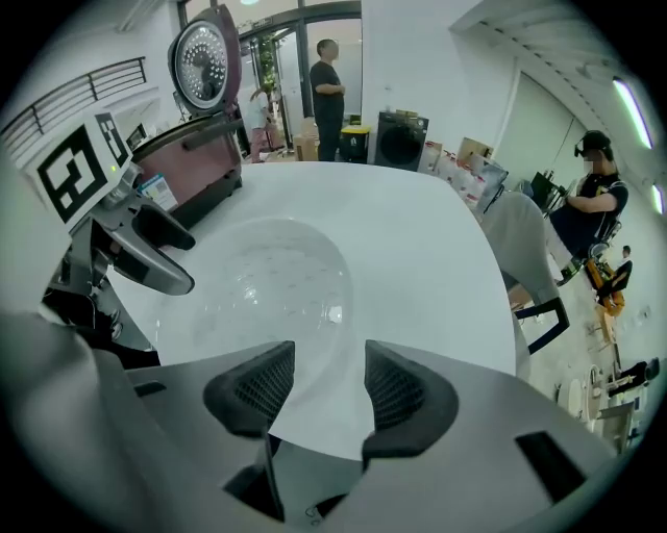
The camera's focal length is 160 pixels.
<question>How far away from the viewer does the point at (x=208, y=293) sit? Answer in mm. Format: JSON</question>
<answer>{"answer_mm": 182}</answer>
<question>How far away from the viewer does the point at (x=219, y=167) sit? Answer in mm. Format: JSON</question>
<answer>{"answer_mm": 252}</answer>
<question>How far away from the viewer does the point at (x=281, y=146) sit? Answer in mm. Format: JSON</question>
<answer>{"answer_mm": 2771}</answer>
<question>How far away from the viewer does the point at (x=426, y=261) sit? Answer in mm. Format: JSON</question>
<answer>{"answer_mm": 208}</answer>
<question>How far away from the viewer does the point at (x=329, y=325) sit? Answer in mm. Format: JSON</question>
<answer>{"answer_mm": 162}</answer>
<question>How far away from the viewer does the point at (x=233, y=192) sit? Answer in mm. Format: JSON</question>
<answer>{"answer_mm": 359}</answer>
